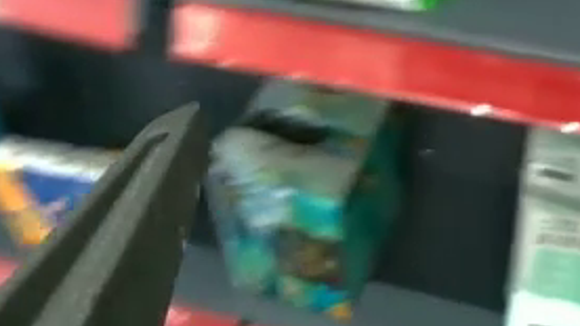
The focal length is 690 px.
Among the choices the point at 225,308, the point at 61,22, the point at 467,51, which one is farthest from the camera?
the point at 225,308

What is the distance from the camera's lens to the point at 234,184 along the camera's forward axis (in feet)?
2.108

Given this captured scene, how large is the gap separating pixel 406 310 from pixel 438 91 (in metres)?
0.356

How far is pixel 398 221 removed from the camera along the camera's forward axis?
809 mm

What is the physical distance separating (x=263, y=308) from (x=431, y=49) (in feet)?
1.293

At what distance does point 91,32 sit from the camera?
1.642 feet

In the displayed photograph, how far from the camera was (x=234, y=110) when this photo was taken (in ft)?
2.941

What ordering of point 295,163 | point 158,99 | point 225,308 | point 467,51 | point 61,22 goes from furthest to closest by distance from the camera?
point 158,99 > point 225,308 > point 295,163 > point 61,22 > point 467,51

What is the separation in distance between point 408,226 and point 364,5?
403mm

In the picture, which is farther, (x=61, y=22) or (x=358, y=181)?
(x=358, y=181)

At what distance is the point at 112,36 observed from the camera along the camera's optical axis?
19.52 inches

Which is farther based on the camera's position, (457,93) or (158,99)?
(158,99)

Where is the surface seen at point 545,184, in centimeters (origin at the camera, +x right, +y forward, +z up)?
(27.0, 69.5, -2.3)

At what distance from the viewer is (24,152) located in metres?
0.730

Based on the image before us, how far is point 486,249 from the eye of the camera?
77.6 cm

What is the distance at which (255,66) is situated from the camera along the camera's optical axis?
0.472m

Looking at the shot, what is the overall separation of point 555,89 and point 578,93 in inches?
0.57

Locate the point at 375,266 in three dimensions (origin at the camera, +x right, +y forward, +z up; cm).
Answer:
(9.8, 77.1, -11.5)

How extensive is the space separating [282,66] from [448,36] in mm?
111

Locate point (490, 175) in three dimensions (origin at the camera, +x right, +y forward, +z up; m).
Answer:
(0.251, 0.833, -0.016)

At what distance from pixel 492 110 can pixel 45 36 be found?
0.683 meters

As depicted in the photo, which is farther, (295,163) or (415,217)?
(415,217)

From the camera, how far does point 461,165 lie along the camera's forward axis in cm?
84.1
